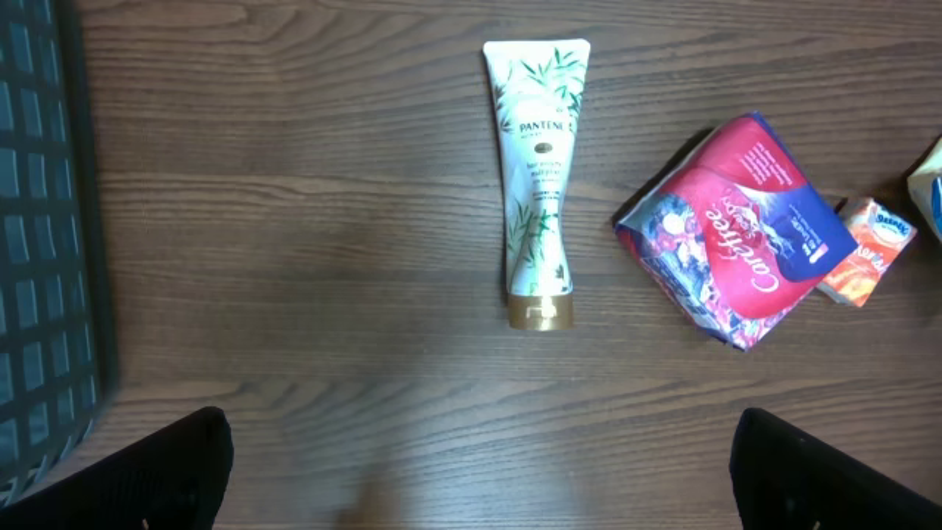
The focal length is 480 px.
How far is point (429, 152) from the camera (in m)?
0.37
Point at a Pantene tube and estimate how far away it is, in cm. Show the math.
Position in the image: (535, 68)
Edges: (536, 41), (536, 329)
Apparent size = 329 - 41 = 288 px
Actual size ≈ 20.8 cm
Depth = focal length * actual size / apparent size = 480 * 20.8 / 288 = 34.7 cm
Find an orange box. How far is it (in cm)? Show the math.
Position in the image: (880, 233)
Edges: (826, 294), (885, 211)
Apparent size = sqrt((885 - 826)^2 + (294 - 211)^2) = 102 px
Actual size ≈ 7.6 cm
Depth = focal length * actual size / apparent size = 480 * 7.6 / 102 = 35.8 cm
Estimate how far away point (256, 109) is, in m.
0.36
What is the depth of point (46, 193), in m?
0.28
